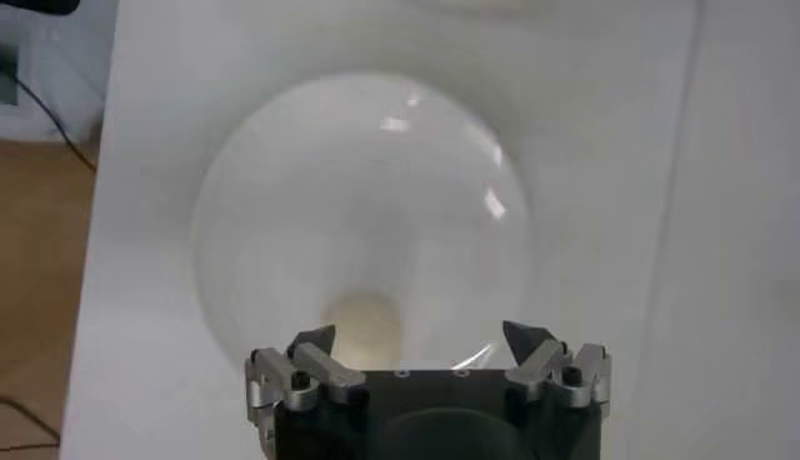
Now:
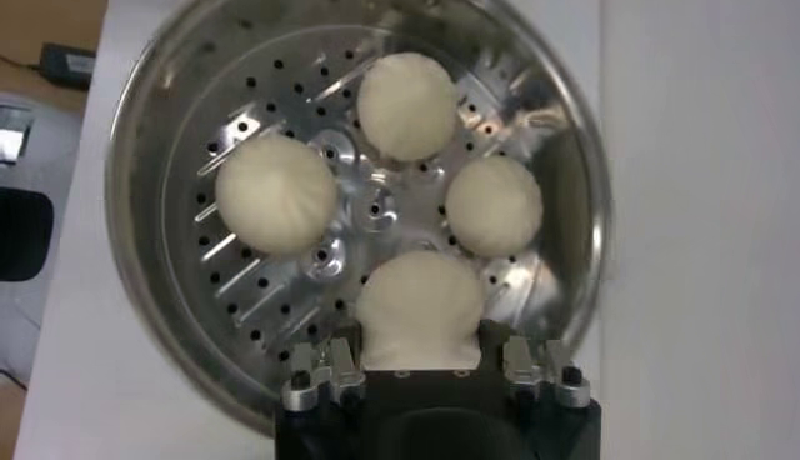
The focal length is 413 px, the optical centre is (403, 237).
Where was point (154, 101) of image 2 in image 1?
out of view
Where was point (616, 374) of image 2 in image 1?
[703, 90]
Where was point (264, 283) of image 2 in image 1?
out of view
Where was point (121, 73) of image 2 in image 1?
out of view
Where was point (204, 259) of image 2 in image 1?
out of view
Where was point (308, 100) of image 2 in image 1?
out of view
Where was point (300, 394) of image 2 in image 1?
on the gripper
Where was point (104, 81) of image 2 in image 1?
out of view
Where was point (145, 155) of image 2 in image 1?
out of view
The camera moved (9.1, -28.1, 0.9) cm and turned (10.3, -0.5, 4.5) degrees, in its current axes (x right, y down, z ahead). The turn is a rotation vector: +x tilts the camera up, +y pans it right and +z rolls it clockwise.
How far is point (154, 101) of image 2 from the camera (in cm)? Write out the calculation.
In image 1: out of view, so can't triangulate
Estimated depth: about 21.9 cm
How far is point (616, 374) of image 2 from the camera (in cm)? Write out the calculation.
In image 1: (703, 90)
Lens distortion: small
With the camera's turn undone = (703, 90) rotated by (-10.3, 0.5, -4.5) degrees = (684, 147)
Disparity in y = 147 - 374 = -227 px
Pixels from centre = 147 - 237 = -90 px
Depth = (focal length * move down - pixels from centre * move ahead) / disparity = (413 * (-28.1) - (-90) * 0.9) / (-227) = (-11605.3 - (-81)) / (-227) = -11524.3 / (-227) = 50.8 cm
